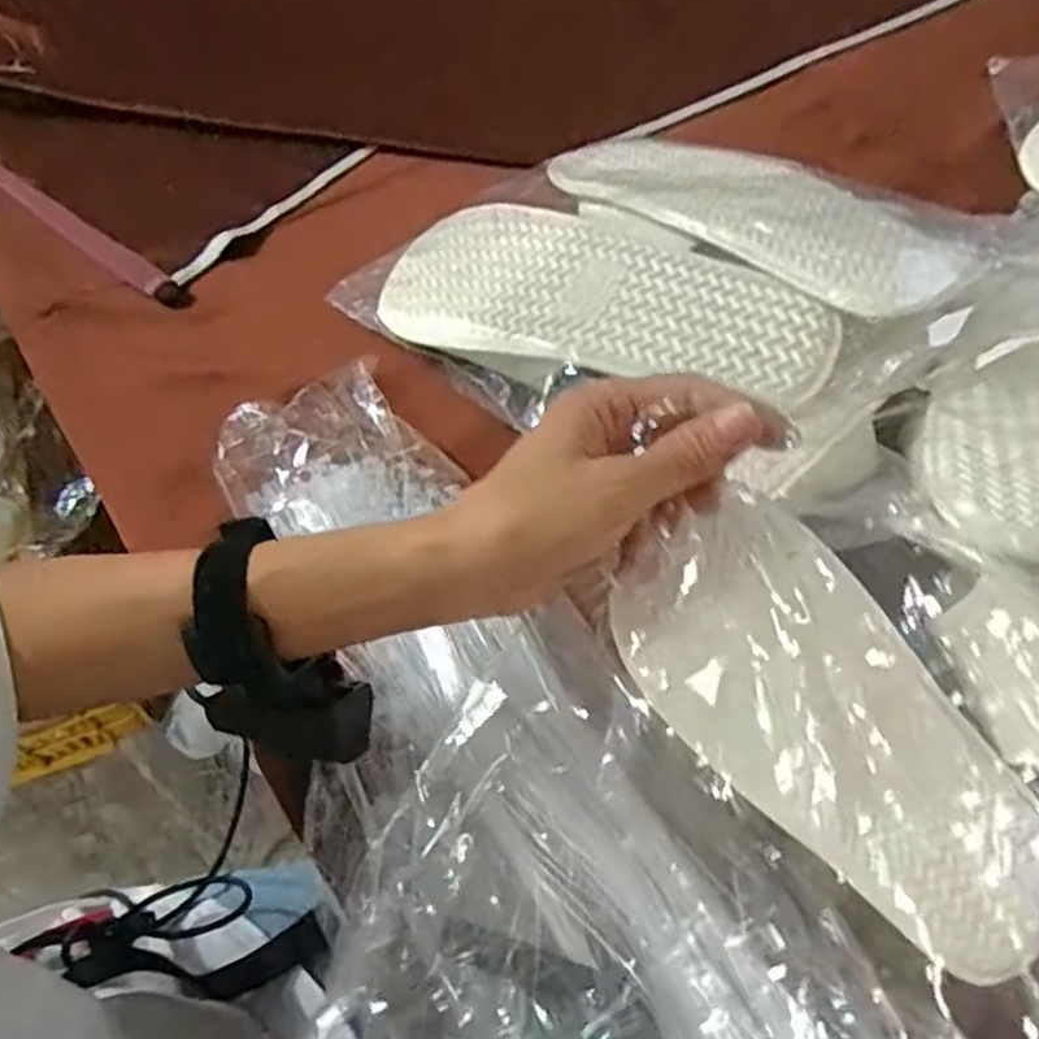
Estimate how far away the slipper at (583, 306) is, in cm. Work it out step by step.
Opposite edges: (394, 265), (842, 338)
Physical size parallel to the image plane ~ 25.6 cm
Size in the image = sqrt((842 - 394)**2 + (338 - 265)**2) = 454 px
Focal length ~ 880 px
Depth = focal length * physical size / size in the image = 880 * 25.6 / 454 = 49.6 cm
